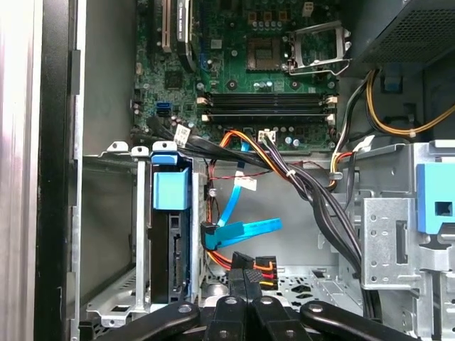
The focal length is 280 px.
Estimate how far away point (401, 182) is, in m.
0.20
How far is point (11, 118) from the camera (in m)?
0.37
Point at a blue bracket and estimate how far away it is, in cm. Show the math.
Position in the image: (435, 185)
Edges: (435, 163), (435, 234)
Size in pixels = 234 - 163 = 71 px
Actual size ≈ 4.5 cm
Distance from the camera = focal length · actual size / size in pixels = 280 · 4.5 / 71 = 17.7 cm
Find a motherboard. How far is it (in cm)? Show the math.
Position in the image: (214, 60)
Edges: (136, 75), (336, 76)
Size in pixels = √((336 - 136)² + (76 - 75)²) = 200 px
Actual size ≈ 24.1 cm
Distance from the camera = focal length · actual size / size in pixels = 280 · 24.1 / 200 = 33.7 cm
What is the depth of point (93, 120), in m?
0.25
